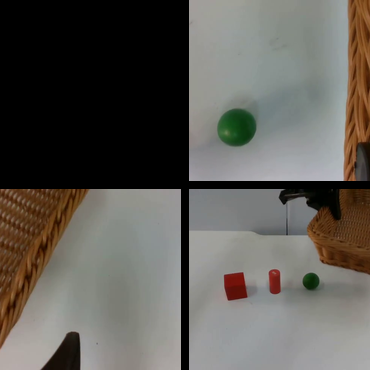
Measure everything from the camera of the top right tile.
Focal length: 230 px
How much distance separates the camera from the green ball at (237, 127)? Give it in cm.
about 25.3 cm
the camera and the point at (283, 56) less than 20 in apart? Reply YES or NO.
YES
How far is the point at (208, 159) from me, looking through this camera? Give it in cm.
about 28.0 cm
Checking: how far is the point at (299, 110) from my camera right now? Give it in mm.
about 325 mm
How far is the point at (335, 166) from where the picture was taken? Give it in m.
about 0.345 m
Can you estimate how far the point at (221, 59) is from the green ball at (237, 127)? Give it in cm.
about 8.9 cm
